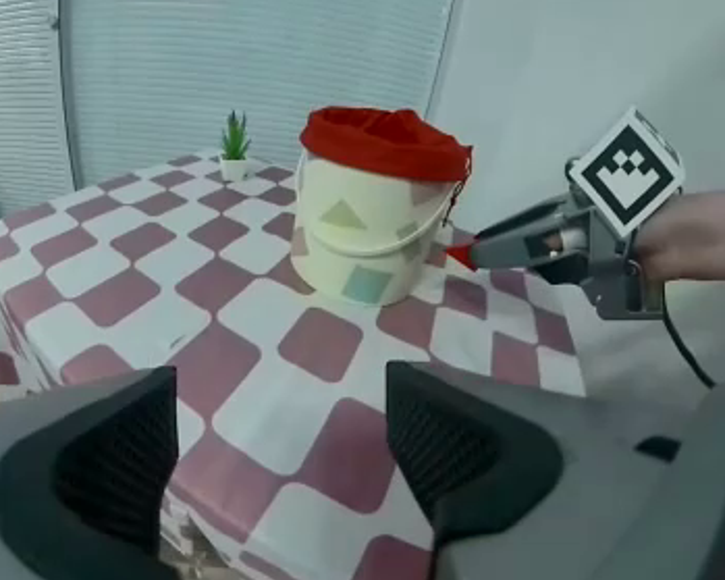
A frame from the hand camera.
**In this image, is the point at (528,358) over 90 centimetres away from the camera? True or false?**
False.

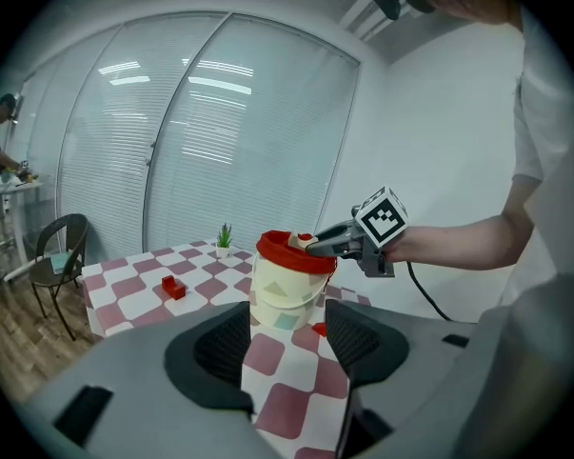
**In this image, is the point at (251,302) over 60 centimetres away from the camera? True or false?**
False.

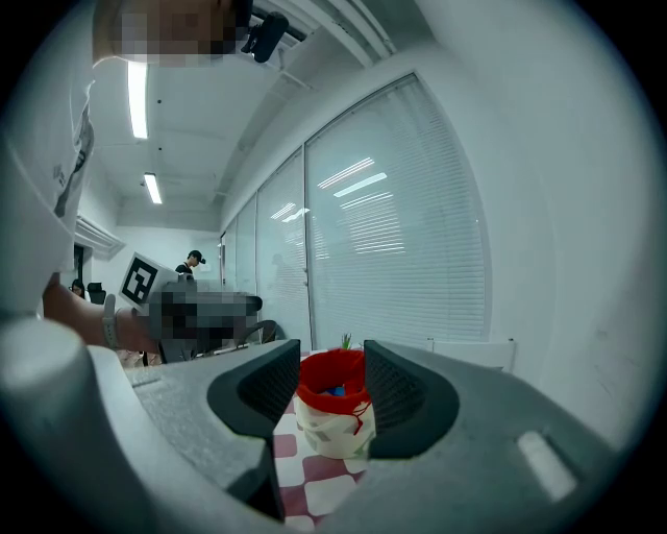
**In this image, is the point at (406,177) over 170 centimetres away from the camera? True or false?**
False.

